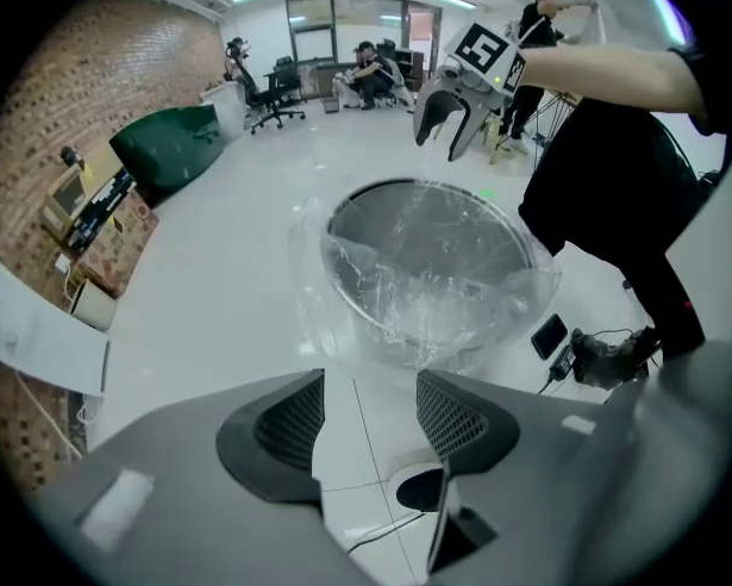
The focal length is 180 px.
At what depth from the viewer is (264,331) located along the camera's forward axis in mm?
444

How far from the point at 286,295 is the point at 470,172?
1161mm

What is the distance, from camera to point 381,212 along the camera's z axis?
25.3 centimetres

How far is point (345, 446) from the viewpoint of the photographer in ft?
1.04

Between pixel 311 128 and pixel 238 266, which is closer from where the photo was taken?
pixel 238 266

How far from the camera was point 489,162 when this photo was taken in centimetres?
94.1

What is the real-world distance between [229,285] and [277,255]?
0.19 meters

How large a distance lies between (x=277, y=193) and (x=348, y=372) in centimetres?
84.1

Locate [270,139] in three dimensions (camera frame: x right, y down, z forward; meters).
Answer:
(-0.888, -1.407, 1.230)

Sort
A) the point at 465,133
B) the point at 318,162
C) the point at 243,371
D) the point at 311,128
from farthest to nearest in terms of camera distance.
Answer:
the point at 311,128 > the point at 318,162 > the point at 243,371 > the point at 465,133

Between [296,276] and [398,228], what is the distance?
0.36 meters

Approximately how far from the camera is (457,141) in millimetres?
191

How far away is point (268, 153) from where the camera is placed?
41.35 inches

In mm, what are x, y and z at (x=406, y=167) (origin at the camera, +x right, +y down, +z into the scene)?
(219, -680, 837)

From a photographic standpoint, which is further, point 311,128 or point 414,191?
point 311,128

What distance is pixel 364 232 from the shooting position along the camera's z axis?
0.25 meters

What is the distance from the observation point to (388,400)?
1.184 feet
